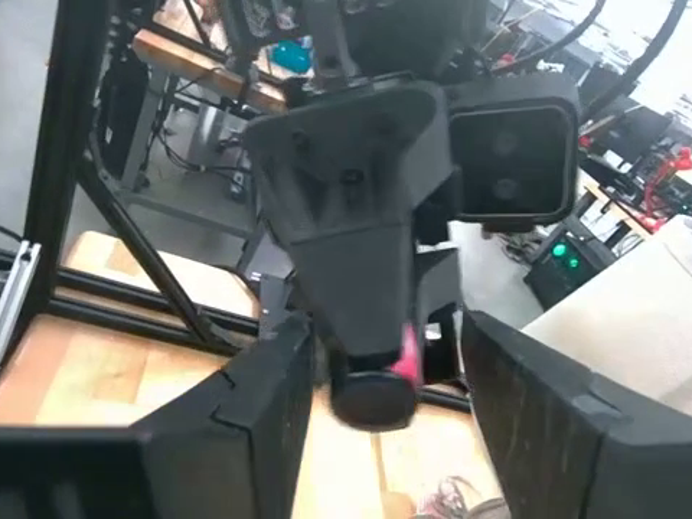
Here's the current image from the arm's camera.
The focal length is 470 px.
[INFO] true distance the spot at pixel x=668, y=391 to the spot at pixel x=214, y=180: 2330 mm
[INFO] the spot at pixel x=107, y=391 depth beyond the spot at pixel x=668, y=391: 258 mm
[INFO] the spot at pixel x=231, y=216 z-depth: 2213 mm
